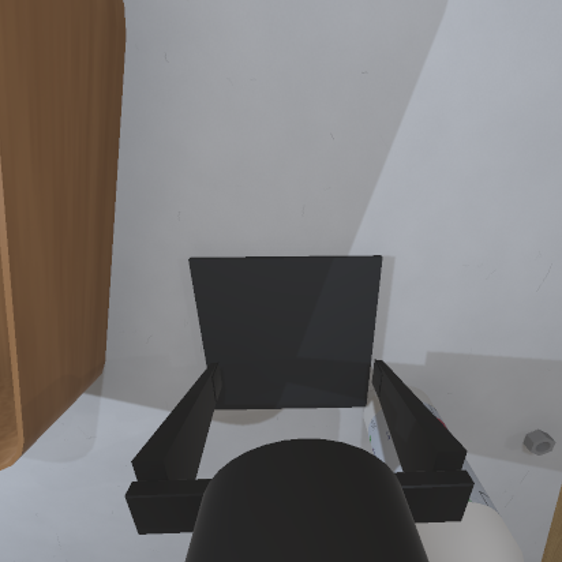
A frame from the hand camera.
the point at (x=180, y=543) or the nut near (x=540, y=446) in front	the nut near (x=540, y=446)
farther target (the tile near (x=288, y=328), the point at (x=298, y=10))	the tile near (x=288, y=328)
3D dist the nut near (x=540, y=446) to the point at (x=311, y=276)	22.1 centimetres
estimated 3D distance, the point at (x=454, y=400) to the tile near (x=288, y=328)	13.1 centimetres
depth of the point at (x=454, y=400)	19.2 centimetres
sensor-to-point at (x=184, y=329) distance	18.5 centimetres
